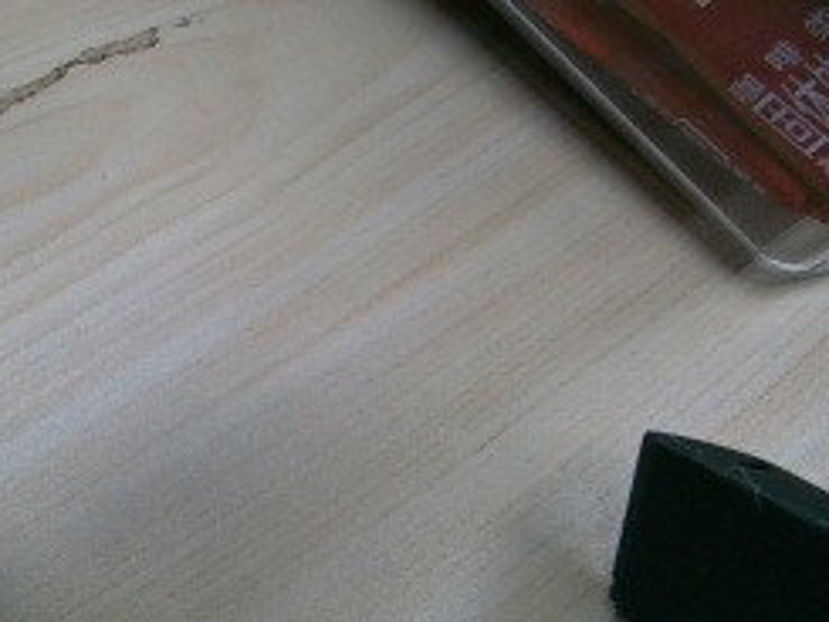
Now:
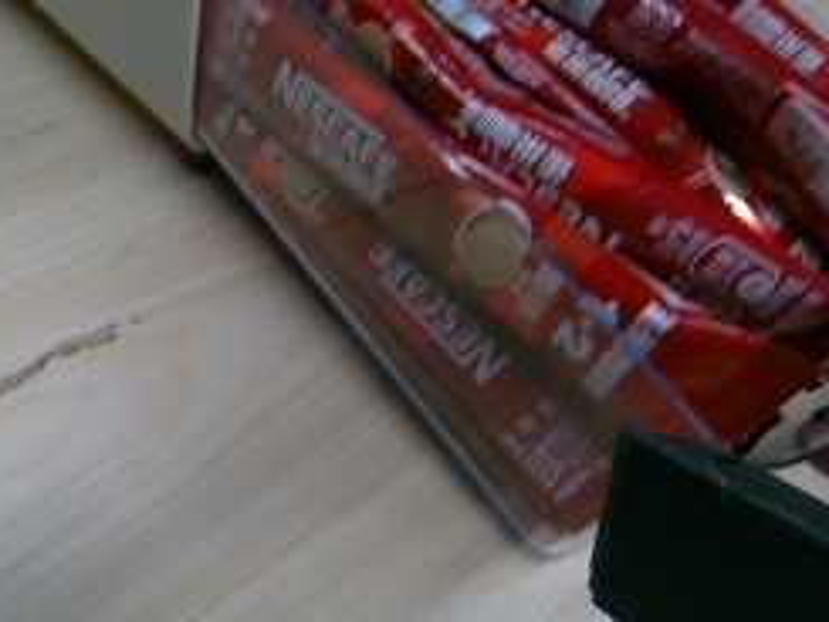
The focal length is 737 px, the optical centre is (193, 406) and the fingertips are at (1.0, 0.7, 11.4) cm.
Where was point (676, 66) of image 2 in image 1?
out of view
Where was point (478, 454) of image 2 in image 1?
[688, 143]
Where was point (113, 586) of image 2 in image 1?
[157, 329]
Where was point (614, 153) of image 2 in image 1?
out of view
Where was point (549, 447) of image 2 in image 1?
[820, 85]
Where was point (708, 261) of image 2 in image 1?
out of view
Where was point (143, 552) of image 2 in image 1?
[202, 286]
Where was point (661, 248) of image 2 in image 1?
out of view
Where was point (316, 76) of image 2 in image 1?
out of view
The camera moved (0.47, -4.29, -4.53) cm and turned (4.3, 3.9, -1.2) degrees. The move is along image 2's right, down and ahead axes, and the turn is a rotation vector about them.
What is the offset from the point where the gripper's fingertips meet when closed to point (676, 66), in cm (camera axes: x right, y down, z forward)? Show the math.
Same point in image 1: out of view, so can't triangulate
Depth by eye ≈ 16.0 cm
Right of the camera ≈ 10.6 cm
Down from the camera ≈ -7.5 cm
From the fingertips = (right, down, depth) - fingertips = (10.6, -7.5, 16.0) - (1.0, 0.7, 11.4) = (9.6, -8.2, 4.6) cm
Between the fingers? no
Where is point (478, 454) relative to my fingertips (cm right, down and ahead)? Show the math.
Same point in image 1: (688, 143)
Lens distortion: small
Without the rotation = (688, 143) rotated by (-4.3, -3.9, 1.2) degrees = (613, 222)
Shift in y = 222 - 454 = -232 px
Pixels from centre = 222 - 406 = -184 px
Depth = (focal length × move down - pixels from centre × move ahead) / shift = (737 × (-4.29) - (-184) × (-4.53)) / (-232) = (-3161.73 - 833.52) / (-232) = -3995.25 / (-232) = 17.2 cm
Right of the camera = (x - centre x) × depth / focal length = (478 - 193) × 17.2 / 737 = 6.7 cm
Down from the camera = (y - centre y) × depth / focal length = (454 - 406) × 17.2 / 737 = 1.1 cm
From the fingertips = (right, down, depth) - fingertips = (6.7, 1.1, 17.2) - (1.0, 0.7, 11.4) = (5.7, 0.4, 5.8) cm
Between the fingers? no
